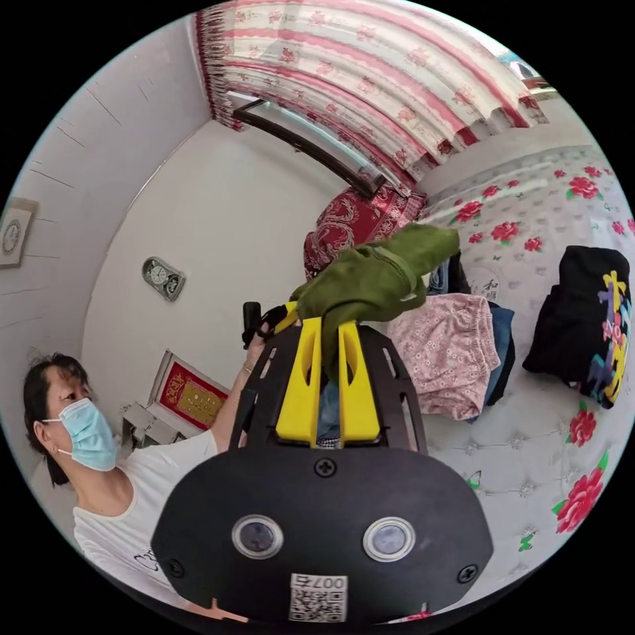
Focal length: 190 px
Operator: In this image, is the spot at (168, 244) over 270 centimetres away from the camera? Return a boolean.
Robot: false
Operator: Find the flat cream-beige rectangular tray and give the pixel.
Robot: not visible
